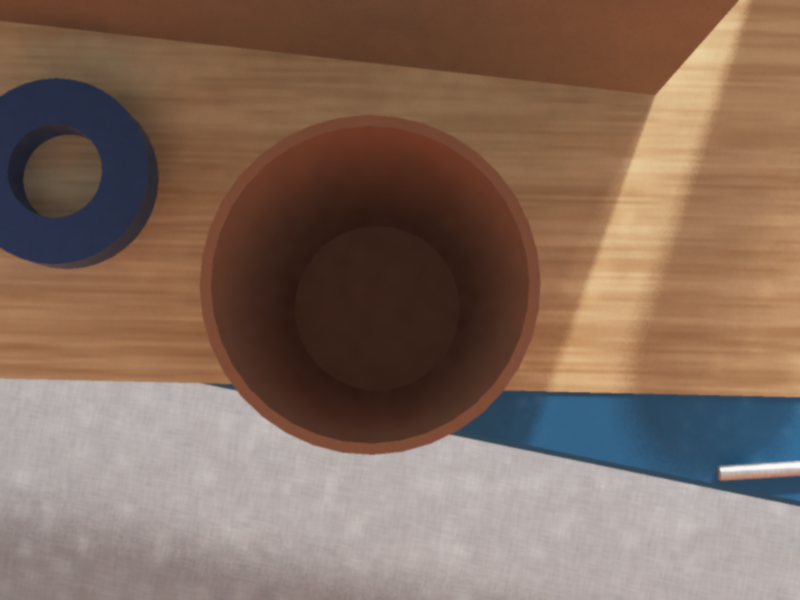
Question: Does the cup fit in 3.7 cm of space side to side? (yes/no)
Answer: no

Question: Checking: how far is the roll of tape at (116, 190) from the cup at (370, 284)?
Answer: Roughly 9.3 cm.

